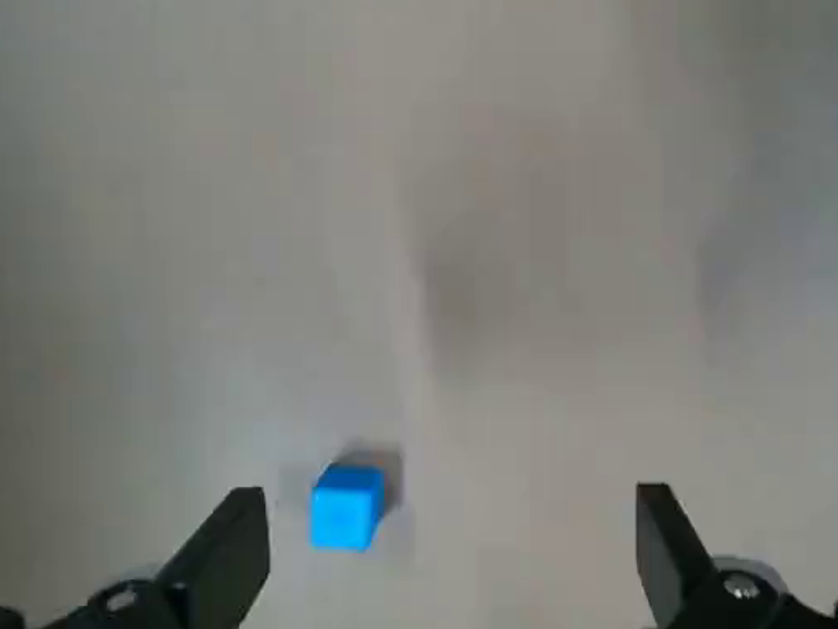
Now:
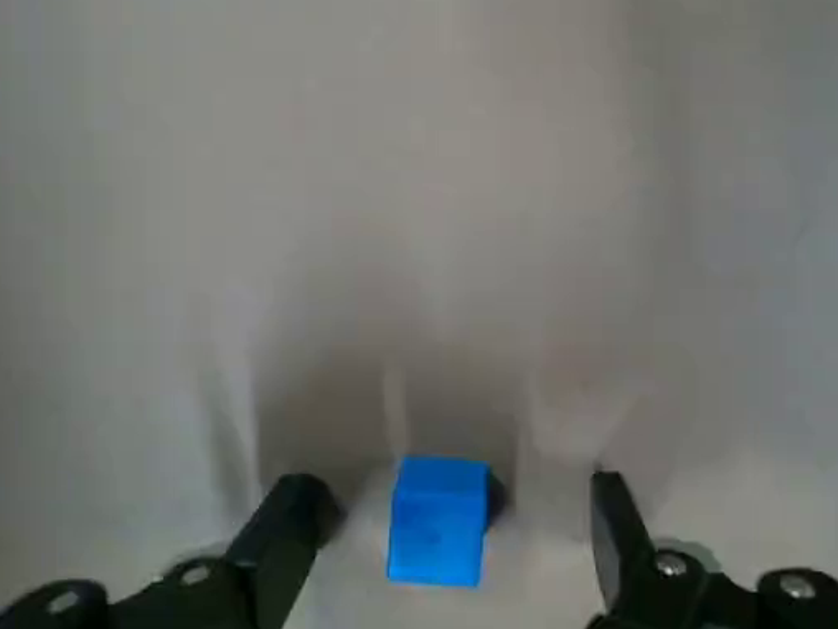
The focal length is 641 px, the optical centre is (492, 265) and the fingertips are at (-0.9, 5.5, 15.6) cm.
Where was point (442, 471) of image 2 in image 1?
[346, 476]
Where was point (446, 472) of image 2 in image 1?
[348, 477]
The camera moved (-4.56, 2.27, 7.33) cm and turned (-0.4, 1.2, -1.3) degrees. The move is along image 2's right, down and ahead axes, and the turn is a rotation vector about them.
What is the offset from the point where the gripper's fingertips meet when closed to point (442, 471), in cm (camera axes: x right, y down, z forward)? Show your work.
Match in image 1: (346, 476)
Lens distortion: small
Corrected for the turn = (346, 476) rotated by (0.4, -1.2, 1.3) degrees = (327, 469)
Shift in x = 327 - 442 = -115 px
Pixels from centre = 327 - 492 = -165 px
Depth = (focal length * move right - pixels from centre * move ahead) / shift = (641 * (-4.56) - (-165) * 7.33) / (-115) = (-2922.96 - (-1209.45)) / (-115) = -1713.51 / (-115) = 14.9 cm
Right of the camera = (x - centre x) * depth / focal length = (442 - 492) * 14.9 / 641 = -1.2 cm
Down from the camera = (y - centre y) * depth / focal length = (471 - 265) * 14.9 / 641 = 4.8 cm
Offset = (right, down, depth) - fingertips = (-1.2, 4.8, 14.9) - (-0.9, 5.5, 15.6) = (-0.3, -0.7, -0.7) cm
Between the fingers? yes
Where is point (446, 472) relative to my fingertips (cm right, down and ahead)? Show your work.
Match in image 1: (348, 477)
Lens distortion: small
Corrected for the turn = (348, 477) rotated by (0.4, -1.2, 1.3) degrees = (329, 470)
Shift in x = 329 - 446 = -117 px
Pixels from centre = 329 - 492 = -163 px
Depth = (focal length * move right - pixels from centre * move ahead) / shift = (641 * (-4.56) - (-163) * 7.33) / (-117) = (-2922.96 - (-1194.79)) / (-117) = -1728.17 / (-117) = 14.8 cm
Right of the camera = (x - centre x) * depth / focal length = (446 - 492) * 14.8 / 641 = -1.1 cm
Down from the camera = (y - centre y) * depth / focal length = (472 - 265) * 14.8 / 641 = 4.8 cm
Offset = (right, down, depth) - fingertips = (-1.1, 4.8, 14.8) - (-0.9, 5.5, 15.6) = (-0.2, -0.7, -0.8) cm
Between the fingers? yes
